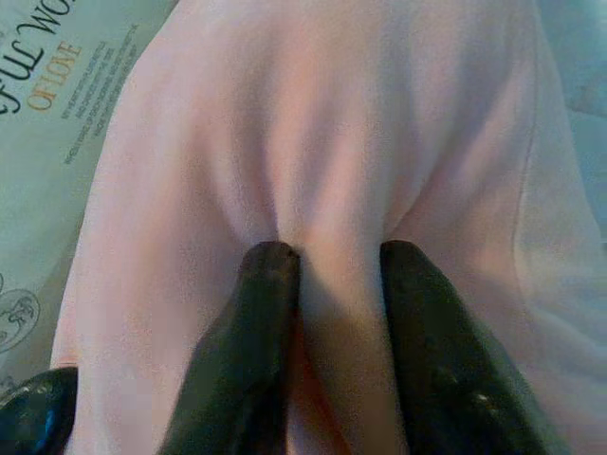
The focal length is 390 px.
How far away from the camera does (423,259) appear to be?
0.254 feet

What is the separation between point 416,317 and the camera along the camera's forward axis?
65 millimetres

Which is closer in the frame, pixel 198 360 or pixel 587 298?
pixel 198 360

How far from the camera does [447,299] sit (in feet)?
0.222

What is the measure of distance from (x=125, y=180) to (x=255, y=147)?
42mm

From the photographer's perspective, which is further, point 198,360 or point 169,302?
point 169,302

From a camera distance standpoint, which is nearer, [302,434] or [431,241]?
[302,434]

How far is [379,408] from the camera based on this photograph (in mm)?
69

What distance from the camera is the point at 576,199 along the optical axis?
0.352ft

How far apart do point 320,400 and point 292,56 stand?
0.075m

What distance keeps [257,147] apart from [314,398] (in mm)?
56

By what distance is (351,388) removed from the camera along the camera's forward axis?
0.074 meters

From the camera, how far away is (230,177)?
0.302 ft

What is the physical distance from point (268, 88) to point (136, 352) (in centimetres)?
7.0

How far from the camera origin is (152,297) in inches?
3.66

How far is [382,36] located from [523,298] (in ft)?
0.255

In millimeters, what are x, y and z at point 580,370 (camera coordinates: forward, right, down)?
(100, 72, 37)

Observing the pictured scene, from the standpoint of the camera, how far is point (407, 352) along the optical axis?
0.211ft

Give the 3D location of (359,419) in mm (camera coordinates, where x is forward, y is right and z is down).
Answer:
(71, 11, 35)

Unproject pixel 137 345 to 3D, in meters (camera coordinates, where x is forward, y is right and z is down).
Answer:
(0.093, -0.040, 0.029)
